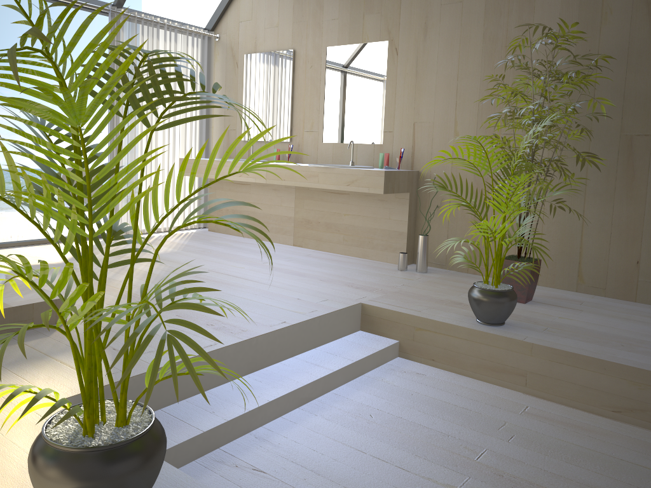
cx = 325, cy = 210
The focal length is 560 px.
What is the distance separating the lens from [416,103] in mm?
4587

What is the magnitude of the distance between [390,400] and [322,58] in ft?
11.2

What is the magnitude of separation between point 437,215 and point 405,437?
245 centimetres

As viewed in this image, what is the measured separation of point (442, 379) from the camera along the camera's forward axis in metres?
2.93

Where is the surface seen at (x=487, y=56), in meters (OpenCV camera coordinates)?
(1.21, -1.15, 4.21)

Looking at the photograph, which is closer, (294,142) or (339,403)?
(339,403)

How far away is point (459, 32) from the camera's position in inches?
171

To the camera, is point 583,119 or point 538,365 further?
point 583,119

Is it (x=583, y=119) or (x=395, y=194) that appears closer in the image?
(x=583, y=119)

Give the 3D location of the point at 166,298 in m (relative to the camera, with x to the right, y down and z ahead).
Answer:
(-0.31, 0.17, 1.11)

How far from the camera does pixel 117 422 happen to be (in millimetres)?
1291

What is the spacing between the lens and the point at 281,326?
9.36ft

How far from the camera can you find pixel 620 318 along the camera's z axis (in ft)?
10.7

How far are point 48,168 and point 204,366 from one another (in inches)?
22.4

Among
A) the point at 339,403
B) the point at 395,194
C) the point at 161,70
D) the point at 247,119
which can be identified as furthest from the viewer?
the point at 247,119

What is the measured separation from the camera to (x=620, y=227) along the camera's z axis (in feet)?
12.2

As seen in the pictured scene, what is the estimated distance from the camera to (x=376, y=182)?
4236 mm

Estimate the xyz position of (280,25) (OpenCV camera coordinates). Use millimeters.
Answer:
(-439, -1785, 5440)

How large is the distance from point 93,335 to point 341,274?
9.53 ft

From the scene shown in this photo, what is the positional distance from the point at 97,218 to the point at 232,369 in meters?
1.59

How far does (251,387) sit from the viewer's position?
98.5 inches

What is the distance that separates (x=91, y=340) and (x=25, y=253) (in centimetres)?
360

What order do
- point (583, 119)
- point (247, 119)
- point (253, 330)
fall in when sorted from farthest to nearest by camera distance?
point (247, 119) > point (583, 119) > point (253, 330)
